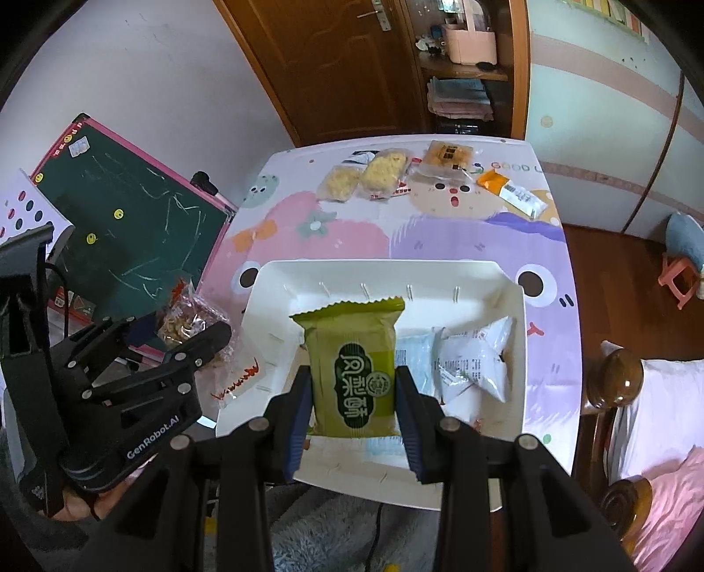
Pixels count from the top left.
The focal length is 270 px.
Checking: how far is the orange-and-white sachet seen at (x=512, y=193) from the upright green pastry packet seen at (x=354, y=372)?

approx. 16.3in

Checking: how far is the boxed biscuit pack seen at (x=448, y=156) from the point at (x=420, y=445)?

approx. 18.0in

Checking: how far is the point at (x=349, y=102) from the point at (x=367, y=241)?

approx. 52.5in

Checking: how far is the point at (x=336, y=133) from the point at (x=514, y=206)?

approx. 58.2in

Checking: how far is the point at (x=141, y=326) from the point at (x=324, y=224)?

approx. 14.2in

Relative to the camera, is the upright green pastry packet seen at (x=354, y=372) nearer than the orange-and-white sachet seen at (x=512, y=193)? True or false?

true

